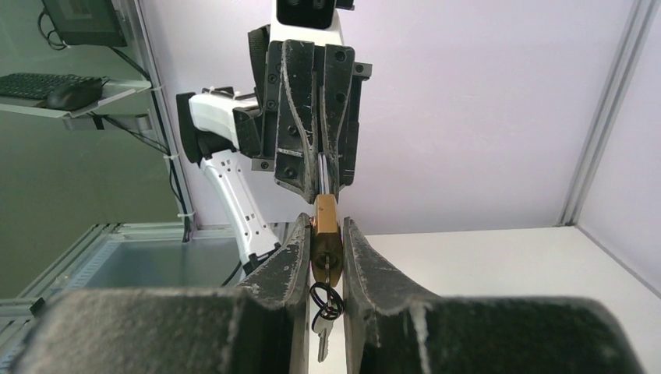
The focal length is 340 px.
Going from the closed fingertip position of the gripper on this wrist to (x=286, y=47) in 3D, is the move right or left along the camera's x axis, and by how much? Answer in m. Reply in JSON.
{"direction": "left", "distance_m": 0.030}

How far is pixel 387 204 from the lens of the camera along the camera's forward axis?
89.4 cm

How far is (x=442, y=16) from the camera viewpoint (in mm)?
690

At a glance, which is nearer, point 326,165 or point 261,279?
point 261,279

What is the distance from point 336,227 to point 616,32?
2.975 ft

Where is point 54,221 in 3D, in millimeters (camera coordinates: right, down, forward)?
(-1216, 151, 1452)

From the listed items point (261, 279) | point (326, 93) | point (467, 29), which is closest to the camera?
point (261, 279)

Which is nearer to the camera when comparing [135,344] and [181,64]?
[135,344]

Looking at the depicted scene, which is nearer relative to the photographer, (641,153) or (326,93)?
(326,93)

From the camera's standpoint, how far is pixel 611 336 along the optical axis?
0.104 feet

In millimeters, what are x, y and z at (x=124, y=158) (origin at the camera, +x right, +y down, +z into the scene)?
(-817, -112, 1305)

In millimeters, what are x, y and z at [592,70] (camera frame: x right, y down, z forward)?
(582, -262, 746)

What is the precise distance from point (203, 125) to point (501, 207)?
0.780 m

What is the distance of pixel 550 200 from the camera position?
0.902 m

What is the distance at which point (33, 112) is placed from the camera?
23.30 inches

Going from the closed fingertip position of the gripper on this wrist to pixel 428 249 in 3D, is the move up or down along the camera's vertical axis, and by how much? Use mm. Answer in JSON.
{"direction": "down", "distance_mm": 132}

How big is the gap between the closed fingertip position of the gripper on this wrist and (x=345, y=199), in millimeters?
735

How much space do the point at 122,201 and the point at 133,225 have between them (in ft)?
1.754

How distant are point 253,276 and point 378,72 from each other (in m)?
0.719

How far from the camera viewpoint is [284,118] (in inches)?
9.17

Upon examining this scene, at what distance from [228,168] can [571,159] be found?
0.832 meters

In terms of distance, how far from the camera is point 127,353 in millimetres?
31

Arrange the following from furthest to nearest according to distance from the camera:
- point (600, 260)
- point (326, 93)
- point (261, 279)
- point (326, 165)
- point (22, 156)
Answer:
point (22, 156)
point (600, 260)
point (326, 93)
point (326, 165)
point (261, 279)

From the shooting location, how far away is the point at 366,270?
0.089m

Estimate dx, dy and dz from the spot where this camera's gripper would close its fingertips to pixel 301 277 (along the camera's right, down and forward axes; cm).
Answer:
(-0.6, 0.6, -6.5)

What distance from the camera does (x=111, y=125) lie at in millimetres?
751

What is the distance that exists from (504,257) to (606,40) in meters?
0.520
